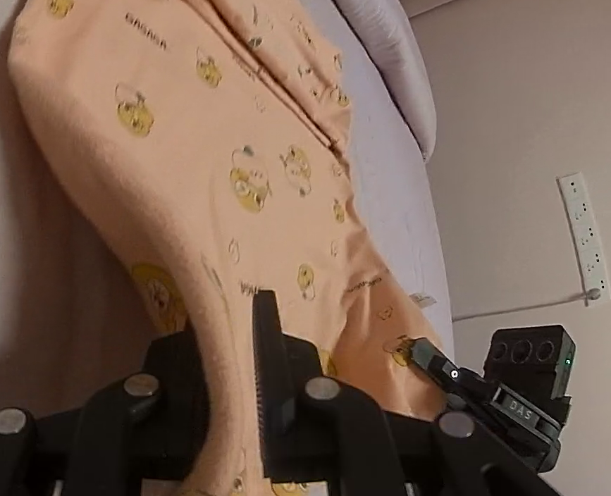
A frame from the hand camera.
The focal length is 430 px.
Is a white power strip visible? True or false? true
